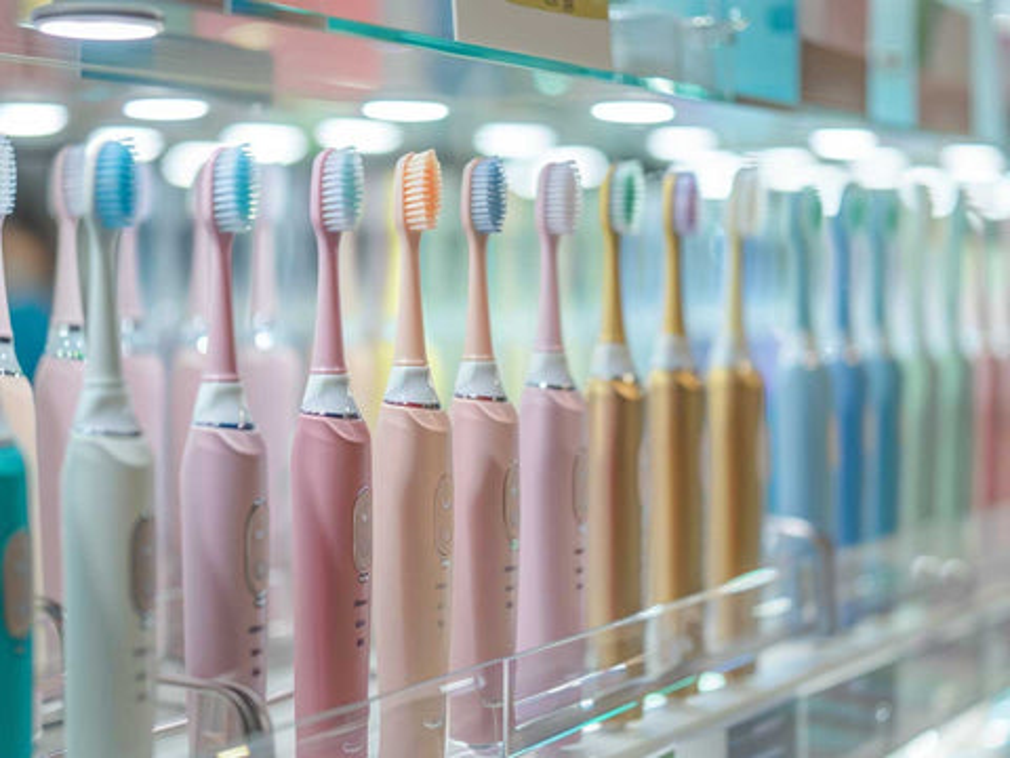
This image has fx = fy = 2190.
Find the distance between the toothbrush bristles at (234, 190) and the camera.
79.5 centimetres
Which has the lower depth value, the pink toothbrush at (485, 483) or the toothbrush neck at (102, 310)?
the toothbrush neck
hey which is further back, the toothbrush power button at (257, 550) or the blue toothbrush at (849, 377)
the blue toothbrush
